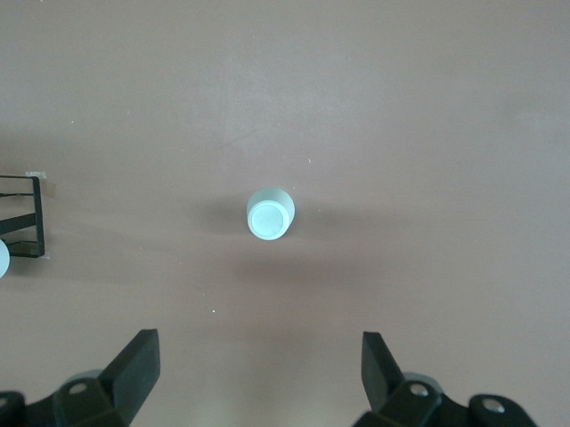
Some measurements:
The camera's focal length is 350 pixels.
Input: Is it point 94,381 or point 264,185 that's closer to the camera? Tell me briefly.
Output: Point 94,381 is in front.
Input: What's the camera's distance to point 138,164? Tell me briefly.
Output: Point 138,164 sits about 53.7 cm away.
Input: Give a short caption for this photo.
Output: Gripper facing a pale cup-like object
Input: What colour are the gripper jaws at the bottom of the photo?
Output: The gripper jaws are black.
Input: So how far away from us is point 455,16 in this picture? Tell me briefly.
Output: I'd estimate 49.9 cm.
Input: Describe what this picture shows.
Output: A pale blue-green cup-like object sits on a plain greyish surface, with a black rack partly visible at the left edge and two dark gripper jaws at the bottom.
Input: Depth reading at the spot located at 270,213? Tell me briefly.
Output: About 46.2 cm.
